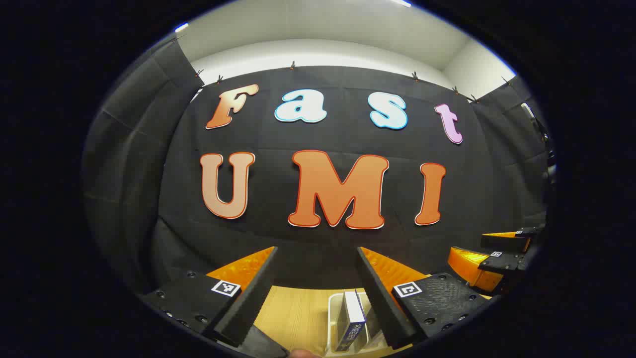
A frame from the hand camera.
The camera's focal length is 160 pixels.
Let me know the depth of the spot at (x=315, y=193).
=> 605 mm.
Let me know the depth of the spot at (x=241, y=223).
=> 630 mm.
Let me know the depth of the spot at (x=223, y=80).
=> 697 mm.
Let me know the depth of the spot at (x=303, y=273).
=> 614 mm.
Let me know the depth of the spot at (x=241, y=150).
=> 656 mm.
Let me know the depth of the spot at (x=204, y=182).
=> 651 mm.
